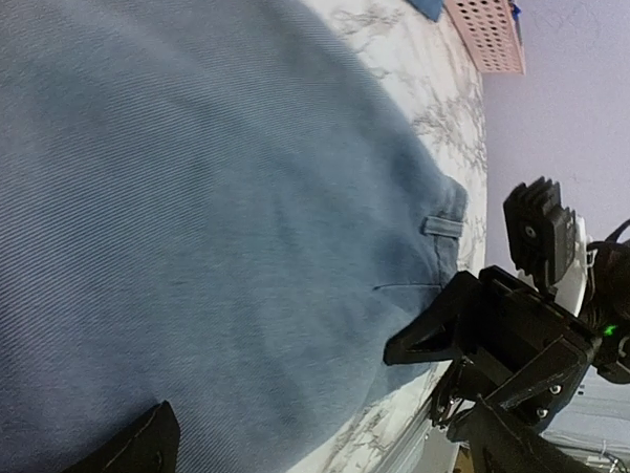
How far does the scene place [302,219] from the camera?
6.52 inches

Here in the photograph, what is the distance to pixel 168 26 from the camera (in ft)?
0.34

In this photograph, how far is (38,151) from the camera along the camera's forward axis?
0.08 metres

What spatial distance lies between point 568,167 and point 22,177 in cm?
71.9

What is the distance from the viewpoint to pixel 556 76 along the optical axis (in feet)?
1.68

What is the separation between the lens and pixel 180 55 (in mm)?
110

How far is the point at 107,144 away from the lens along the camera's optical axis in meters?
0.09

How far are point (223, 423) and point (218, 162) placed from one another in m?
0.11

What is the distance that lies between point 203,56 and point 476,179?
49.2cm

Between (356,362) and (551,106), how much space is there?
0.61 m

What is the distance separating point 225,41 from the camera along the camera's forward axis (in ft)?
0.40

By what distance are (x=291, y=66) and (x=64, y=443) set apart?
173 mm

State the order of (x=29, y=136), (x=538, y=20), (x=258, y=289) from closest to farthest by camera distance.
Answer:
1. (x=29, y=136)
2. (x=258, y=289)
3. (x=538, y=20)

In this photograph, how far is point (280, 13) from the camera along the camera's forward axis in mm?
135

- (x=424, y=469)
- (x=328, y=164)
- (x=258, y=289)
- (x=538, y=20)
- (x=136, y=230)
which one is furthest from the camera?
(x=538, y=20)

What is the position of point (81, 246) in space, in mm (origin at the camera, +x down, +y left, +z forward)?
(3, 70, 90)

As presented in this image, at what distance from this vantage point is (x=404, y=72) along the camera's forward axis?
0.28 meters

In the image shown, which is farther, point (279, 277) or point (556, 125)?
point (556, 125)

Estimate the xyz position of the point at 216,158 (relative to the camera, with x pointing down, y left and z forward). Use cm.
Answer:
(-2.9, 3.7, 12.7)

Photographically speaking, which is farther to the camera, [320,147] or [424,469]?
[424,469]

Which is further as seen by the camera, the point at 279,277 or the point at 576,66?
the point at 576,66

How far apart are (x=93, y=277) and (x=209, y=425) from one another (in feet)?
0.26

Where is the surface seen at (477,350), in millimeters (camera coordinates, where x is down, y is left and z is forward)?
(82, -116, 226)
